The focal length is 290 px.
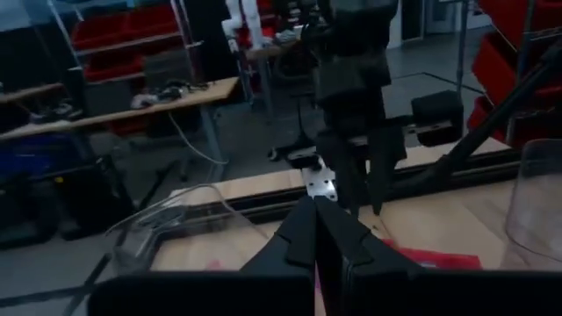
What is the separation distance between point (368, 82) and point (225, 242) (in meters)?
0.36

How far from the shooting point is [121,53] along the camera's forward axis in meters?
3.00

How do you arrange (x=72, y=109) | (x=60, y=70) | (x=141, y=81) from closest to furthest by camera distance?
(x=72, y=109), (x=141, y=81), (x=60, y=70)

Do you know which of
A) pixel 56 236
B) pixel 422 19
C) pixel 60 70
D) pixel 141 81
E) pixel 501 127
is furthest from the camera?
pixel 422 19

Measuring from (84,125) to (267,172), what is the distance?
1.41 meters

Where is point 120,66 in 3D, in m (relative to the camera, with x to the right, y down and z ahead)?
(-1.737, -1.009, 3.019)

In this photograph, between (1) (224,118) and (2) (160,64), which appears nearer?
(2) (160,64)

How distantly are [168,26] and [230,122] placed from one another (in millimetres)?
1280

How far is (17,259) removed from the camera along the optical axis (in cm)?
196.7

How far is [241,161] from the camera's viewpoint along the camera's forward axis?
2604mm

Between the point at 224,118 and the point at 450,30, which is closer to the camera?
the point at 224,118

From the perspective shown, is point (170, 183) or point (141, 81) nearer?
point (170, 183)

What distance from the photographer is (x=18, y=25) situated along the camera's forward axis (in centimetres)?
316.4

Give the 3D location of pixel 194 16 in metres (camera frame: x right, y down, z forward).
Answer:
(-0.913, -1.489, 2.915)

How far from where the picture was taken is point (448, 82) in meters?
3.44

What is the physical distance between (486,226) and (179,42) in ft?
10.35

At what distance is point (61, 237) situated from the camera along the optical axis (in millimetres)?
2113

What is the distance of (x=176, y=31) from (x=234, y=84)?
1.13 meters

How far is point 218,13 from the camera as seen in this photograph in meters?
2.92

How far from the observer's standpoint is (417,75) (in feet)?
12.95

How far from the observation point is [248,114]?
381.6 centimetres

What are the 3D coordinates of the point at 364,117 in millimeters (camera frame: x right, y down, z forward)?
(81, -43, 283)

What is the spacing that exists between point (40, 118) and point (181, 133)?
109.9 centimetres
